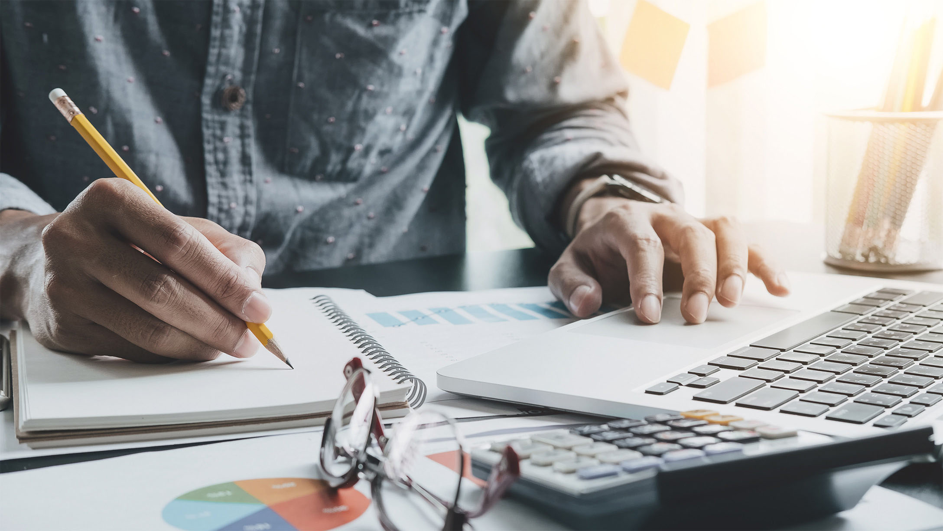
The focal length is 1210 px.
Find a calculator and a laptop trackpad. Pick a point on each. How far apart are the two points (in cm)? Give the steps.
Calculator: at (697, 470), depth ~ 38.5 cm
Laptop trackpad: at (686, 332), depth ~ 59.6 cm
Gap in the image plane ~ 4.7 cm
Depth gap = 59.6 - 38.5 = 21.1 cm
Distance = sqrt(gap in the image plane**2 + depth gap**2) = sqrt(4.7**2 + 21.1**2) = 21.6 cm
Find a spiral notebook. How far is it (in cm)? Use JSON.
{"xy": [205, 385], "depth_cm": 52.3}
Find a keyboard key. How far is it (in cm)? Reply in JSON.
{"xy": [804, 331], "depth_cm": 57.9}
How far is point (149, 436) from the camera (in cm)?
48.8
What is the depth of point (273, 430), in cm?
49.8
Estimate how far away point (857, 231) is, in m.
0.789
